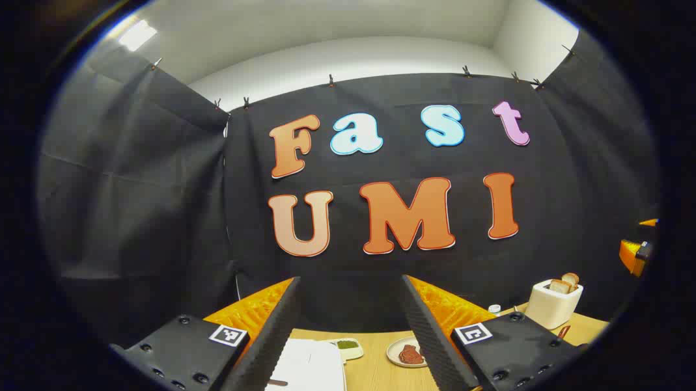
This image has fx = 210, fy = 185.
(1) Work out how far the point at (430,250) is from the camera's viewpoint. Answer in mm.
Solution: Looks like 714 mm.
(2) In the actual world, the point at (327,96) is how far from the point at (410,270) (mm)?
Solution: Just about 1012 mm.
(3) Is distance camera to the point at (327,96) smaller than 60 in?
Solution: yes
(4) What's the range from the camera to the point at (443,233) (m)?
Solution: 0.718 m from the camera.
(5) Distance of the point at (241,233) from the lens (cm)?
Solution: Roughly 99.5 cm from the viewpoint.
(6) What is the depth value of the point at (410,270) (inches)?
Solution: 28.1 in, roughly.
